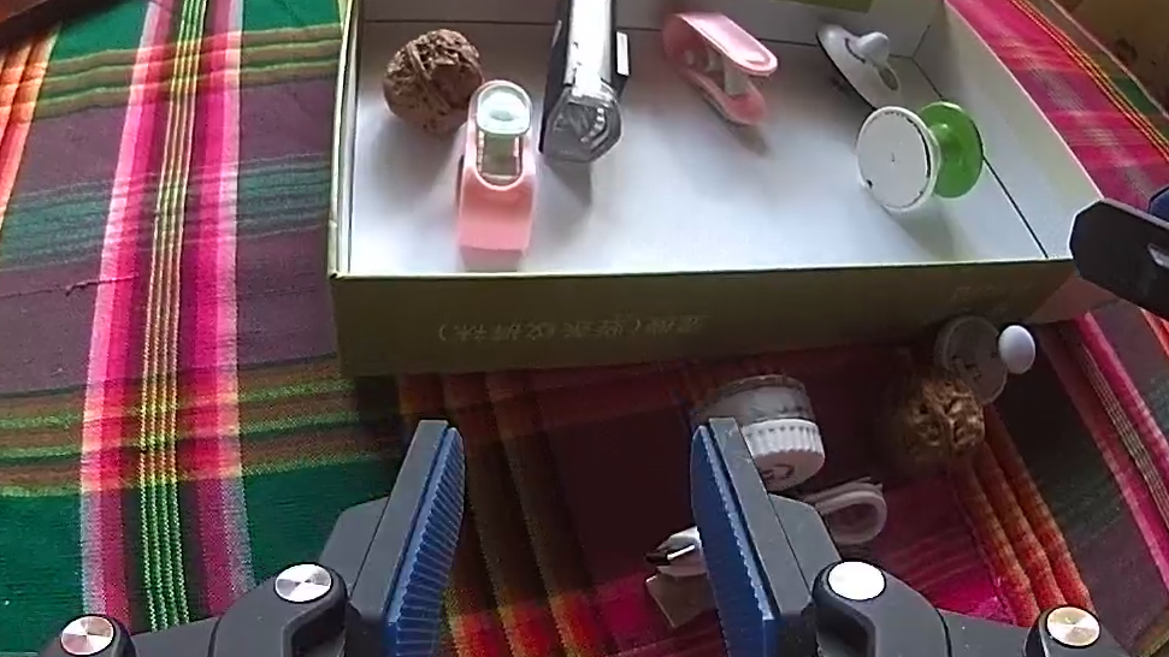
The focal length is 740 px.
Physically, the pink clip at (x=710, y=49) is about 4.2 cm in length.
The pink clip at (x=710, y=49) and the walnut at (x=430, y=82) are 9.8 cm apart.
Measured from the camera, the walnut at (x=430, y=82) is 19.2 cm away.
